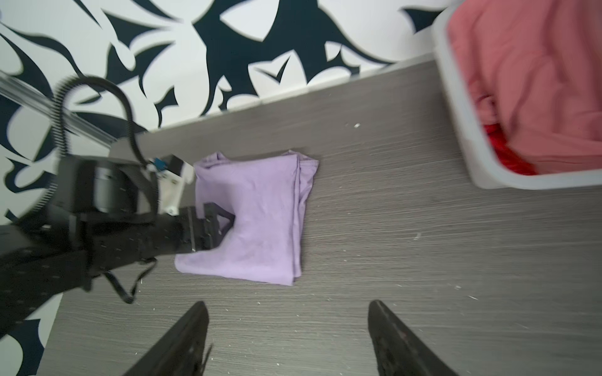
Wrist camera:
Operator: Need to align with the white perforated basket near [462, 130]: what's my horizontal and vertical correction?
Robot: I'd say 20.1 cm right and 3.6 cm up.
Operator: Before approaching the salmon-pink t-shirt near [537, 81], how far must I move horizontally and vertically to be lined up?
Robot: Shift 30.9 cm right and 8.2 cm up.
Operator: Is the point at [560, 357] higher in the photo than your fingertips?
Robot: No.
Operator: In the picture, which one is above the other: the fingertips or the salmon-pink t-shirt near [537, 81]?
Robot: In the picture, the salmon-pink t-shirt near [537, 81] is above the fingertips.
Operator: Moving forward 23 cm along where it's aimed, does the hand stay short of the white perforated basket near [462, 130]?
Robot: No.
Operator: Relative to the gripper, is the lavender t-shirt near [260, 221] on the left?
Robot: Yes.
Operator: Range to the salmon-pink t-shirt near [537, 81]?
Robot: Close to 25.9 cm.
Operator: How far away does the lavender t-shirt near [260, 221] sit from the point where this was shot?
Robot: About 40.0 cm from the camera.
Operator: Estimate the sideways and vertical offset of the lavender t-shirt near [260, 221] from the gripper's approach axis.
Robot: Move 5.1 cm left and 14.3 cm down.
